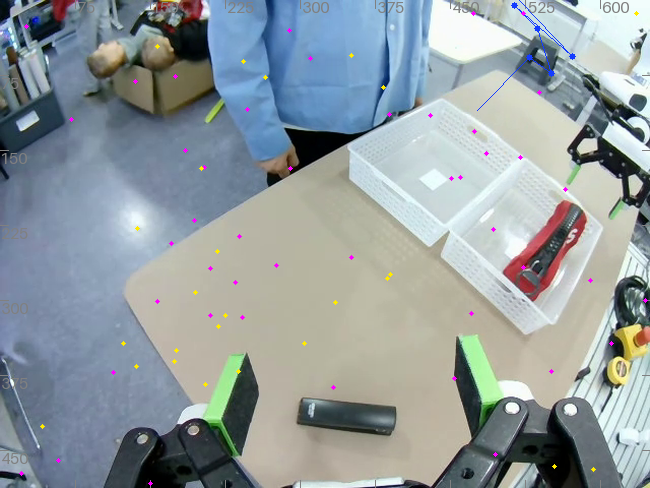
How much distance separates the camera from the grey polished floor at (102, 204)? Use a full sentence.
The estimated depth of the grey polished floor at (102, 204) from the camera is 1.69m.
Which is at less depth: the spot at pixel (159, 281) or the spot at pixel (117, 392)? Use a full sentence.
In this photo, of the spot at pixel (159, 281) and the spot at pixel (117, 392), the one closer to the camera is the spot at pixel (159, 281).
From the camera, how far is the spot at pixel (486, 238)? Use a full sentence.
Along the camera's viewing axis, the spot at pixel (486, 238) is 0.61m out.
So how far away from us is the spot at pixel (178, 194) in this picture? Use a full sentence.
From where the picture was taken, the spot at pixel (178, 194) is about 1.75m away.
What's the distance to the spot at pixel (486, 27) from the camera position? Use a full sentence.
The camera is separated from the spot at pixel (486, 27) by 1.24m.
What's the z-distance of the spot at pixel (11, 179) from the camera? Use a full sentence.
Seen from the camera, the spot at pixel (11, 179) lies at a depth of 1.75m.
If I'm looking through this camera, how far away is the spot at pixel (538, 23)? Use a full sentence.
The image puts the spot at pixel (538, 23) at a depth of 3.24m.
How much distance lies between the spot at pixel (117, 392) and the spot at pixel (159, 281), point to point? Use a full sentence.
Measured in 3D, the distance from the spot at pixel (117, 392) to the spot at pixel (159, 281) is 1.03m.
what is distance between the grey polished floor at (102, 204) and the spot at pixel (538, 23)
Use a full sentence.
The 3D distance between the grey polished floor at (102, 204) and the spot at pixel (538, 23) comes to 4.67m.
